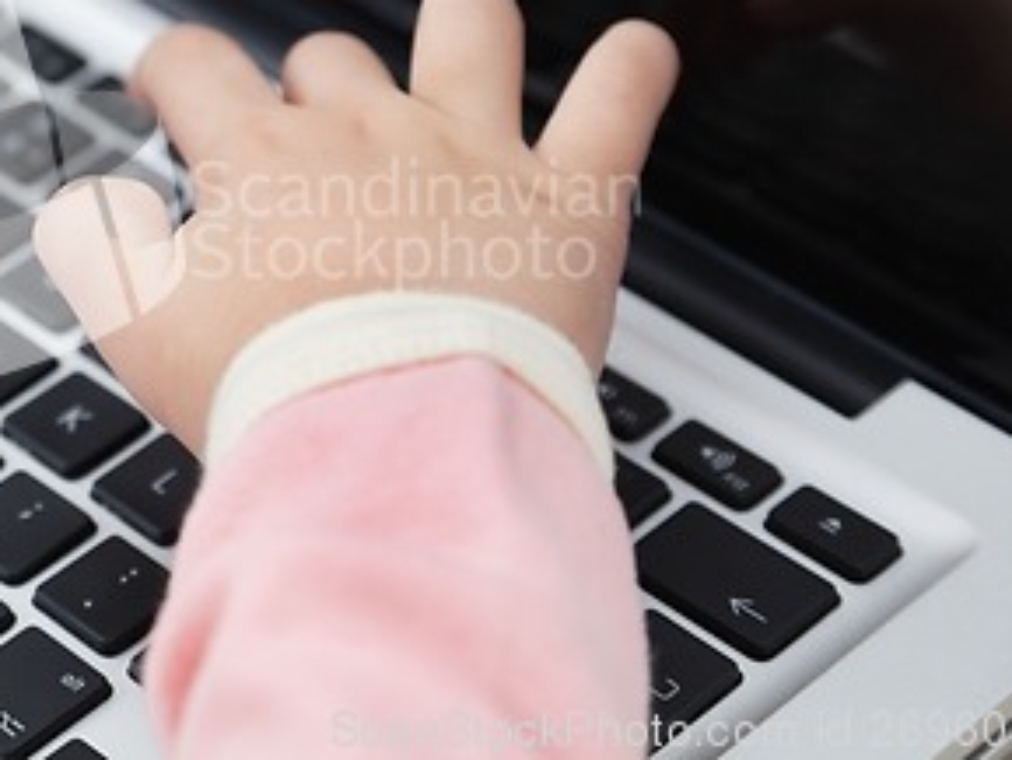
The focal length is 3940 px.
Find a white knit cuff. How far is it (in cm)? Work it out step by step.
Position in the image: (400, 344)
Opposite edges: (229, 369), (586, 362)
Span in the image = sqrt((586 - 229)**2 + (369 - 362)**2) = 357 px
True span ~ 5.3 cm
Depth = focal length * true span / span in the image = 3940 * 5.3 / 357 = 58.5 cm
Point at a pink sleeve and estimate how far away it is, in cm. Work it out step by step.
Position in the image: (404, 583)
Opposite edges: (162, 611), (628, 558)
Span in the image = sqrt((628 - 162)**2 + (611 - 558)**2) = 469 px
True span ~ 6.6 cm
Depth = focal length * true span / span in the image = 3940 * 6.6 / 469 = 55.4 cm
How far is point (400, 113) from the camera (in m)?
0.630
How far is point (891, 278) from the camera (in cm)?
66.0
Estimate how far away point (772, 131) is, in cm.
67.0
